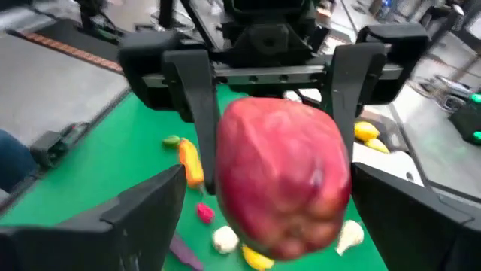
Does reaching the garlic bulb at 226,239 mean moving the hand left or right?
Left.
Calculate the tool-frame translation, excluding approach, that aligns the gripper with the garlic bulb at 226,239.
Left 3 centimetres, then down 24 centimetres.
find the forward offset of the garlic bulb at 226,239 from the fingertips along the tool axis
21 centimetres.
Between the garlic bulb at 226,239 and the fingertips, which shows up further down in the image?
The garlic bulb at 226,239.
